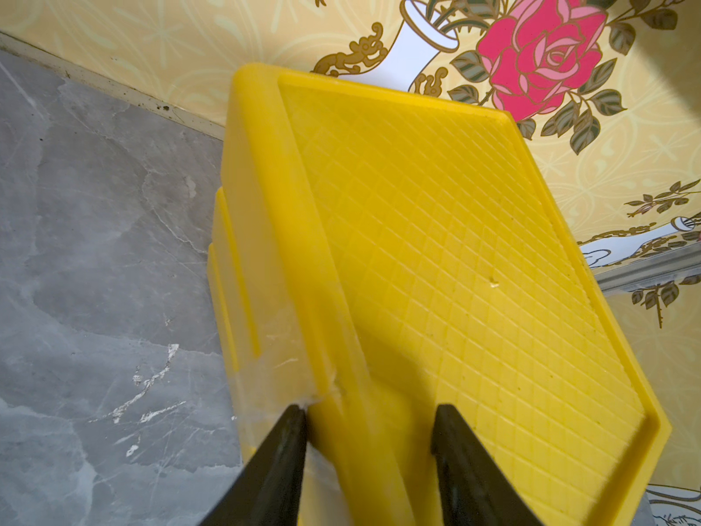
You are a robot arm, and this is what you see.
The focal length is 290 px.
From the camera, how far is the point at (x=621, y=186)?

Approximately 16.1 in

How far does the point at (x=116, y=164) lie from the point of view of this shot?

Approximately 11.4 in

Does the point at (x=92, y=293) sit beyond the 6 in mark from the camera? Return a boolean.

True

Is the point at (x=500, y=88) farther from the camera than the point at (x=421, y=442)? Return a boolean.

True

Tell me if the point at (x=112, y=229) is beyond 30 in from the camera. Return a boolean.

False

how far between the point at (x=500, y=88) and the point at (x=621, y=186)

Approximately 10.6 in

